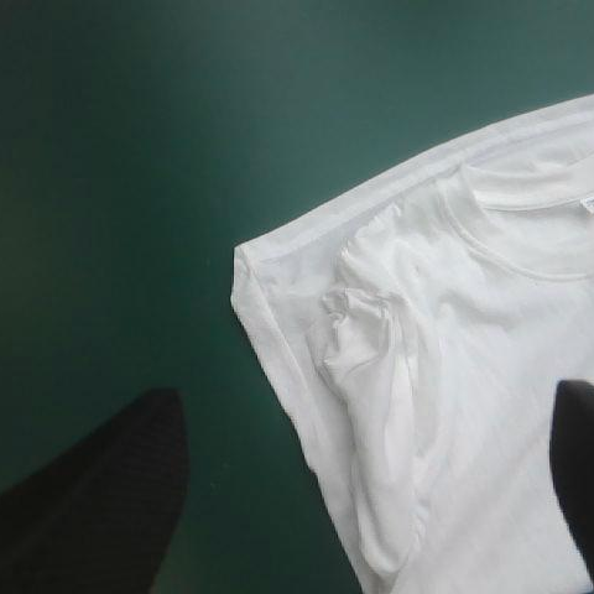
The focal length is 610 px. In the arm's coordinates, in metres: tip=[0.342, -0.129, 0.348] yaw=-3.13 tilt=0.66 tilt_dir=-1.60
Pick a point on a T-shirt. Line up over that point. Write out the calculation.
T-shirt: at (579, 238)
Where the gripper would land: (356, 446)
Gap right in the picture ≈ 0.155 m
Gap up in the picture ≈ 0.133 m
Picture right, in the arm's axes = (cos(yaw), sin(yaw)) = (cos(-3.13), sin(-3.13)) = (-1.000, -0.012)
Picture up, in the arm's axes = (-sin(yaw), cos(yaw)) = (0.012, -1.000)
Move = gap right · picture right + gap up · picture up = 0.155 · (-1.000, -0.012) + 0.133 · (0.012, -1.000) = (-0.153, -0.135) m
New position = tip + move = (0.342, -0.129) + (-0.153, -0.135) = (0.189, -0.264) m
Length of the move = √((-0.153)² + (-0.135)²) = 0.204 m
Lined up before the move (within 0.02 m)? 0.204 ≥ 0.02, so no
